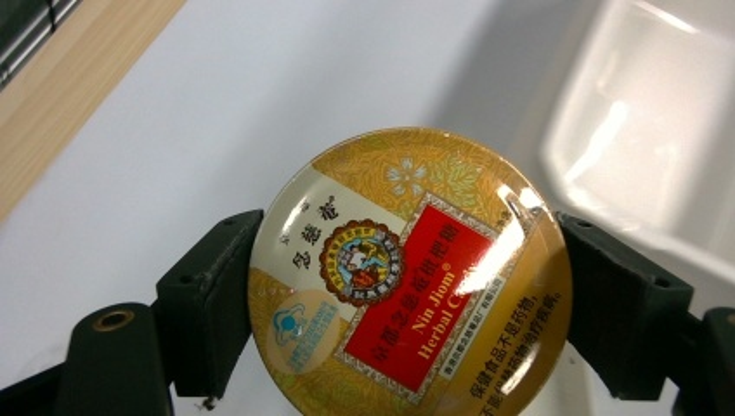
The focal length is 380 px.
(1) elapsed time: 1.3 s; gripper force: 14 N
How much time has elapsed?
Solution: 1.3 s
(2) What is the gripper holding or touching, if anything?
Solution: The gripper is holding a round gold tin with a red label.
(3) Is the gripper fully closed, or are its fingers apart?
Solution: Open, with its fingers apart
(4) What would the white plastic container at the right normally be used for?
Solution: Holding or storing things
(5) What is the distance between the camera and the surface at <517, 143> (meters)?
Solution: 0.277
